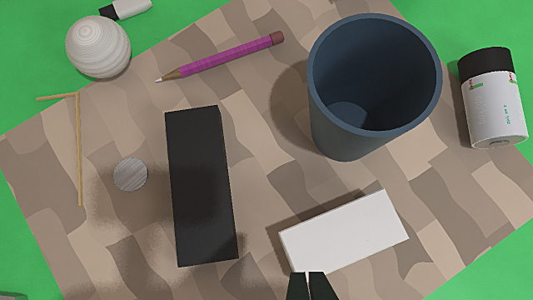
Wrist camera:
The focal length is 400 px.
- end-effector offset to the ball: 0.123 meters to the left, then 0.067 meters up, then 0.166 meters forward
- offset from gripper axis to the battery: 0.132 meters to the right, then 0.035 meters up
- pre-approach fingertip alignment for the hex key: 0.146 meters to the left, then 0.005 meters up
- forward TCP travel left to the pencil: 0.196 meters
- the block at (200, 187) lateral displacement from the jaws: 0.055 meters to the left
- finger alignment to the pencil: 0.042 meters to the left, then 0.061 meters up
